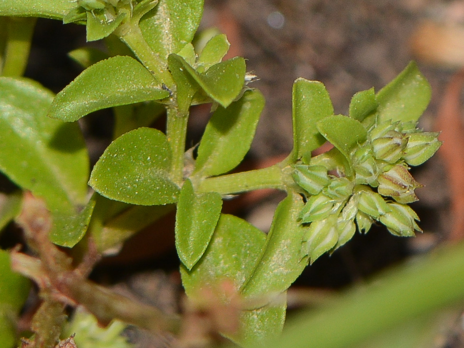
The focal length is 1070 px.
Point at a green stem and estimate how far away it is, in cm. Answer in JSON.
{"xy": [245, 181], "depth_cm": 7.4}
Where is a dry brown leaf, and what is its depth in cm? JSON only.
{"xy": [459, 160], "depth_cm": 10.3}
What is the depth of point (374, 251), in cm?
9.8
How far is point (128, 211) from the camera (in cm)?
7.9
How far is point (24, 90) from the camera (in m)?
0.077
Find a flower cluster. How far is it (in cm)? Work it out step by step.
Location: (365, 188)
Endpoints: (303, 244), (435, 132)
Span in pixels = sqrt((435 - 303)^2 + (244 - 132)^2) = 173 px
Actual span: about 1.1 cm
Distance = focal length * actual span / span in pixels = 1070 * 1.1 / 173 = 6.8 cm
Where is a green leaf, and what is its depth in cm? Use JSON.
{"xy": [236, 269], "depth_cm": 7.5}
